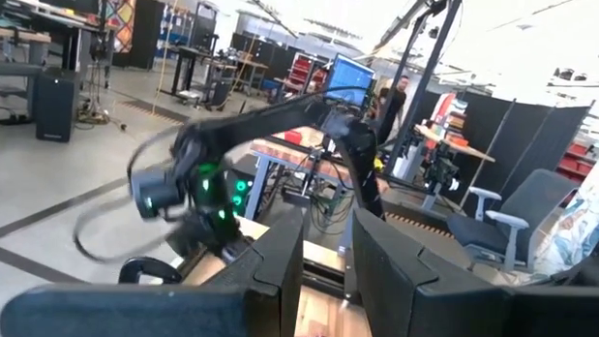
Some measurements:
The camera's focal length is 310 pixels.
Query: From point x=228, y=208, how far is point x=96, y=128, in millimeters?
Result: 3796 millimeters.
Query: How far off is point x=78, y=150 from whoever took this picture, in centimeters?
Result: 293.6 centimeters.
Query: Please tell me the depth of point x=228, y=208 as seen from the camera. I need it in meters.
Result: 0.513 meters.
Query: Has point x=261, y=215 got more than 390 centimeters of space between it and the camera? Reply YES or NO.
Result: NO.
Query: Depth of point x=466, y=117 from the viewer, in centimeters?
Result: 453.6 centimeters.
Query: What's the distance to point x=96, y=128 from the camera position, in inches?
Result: 140.3 inches.
